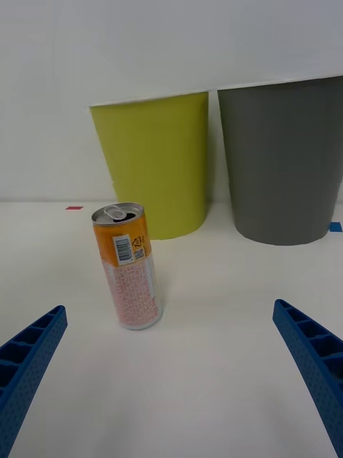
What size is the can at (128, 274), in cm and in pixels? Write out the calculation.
Actual span ≈ 13.7 cm
Opposite edges: (116, 204), (139, 329)
Apparent span = √((139 − 116)² + (329 − 204)²) = 127 px
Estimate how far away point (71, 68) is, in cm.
57.6
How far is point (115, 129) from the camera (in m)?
0.411
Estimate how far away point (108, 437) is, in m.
0.214
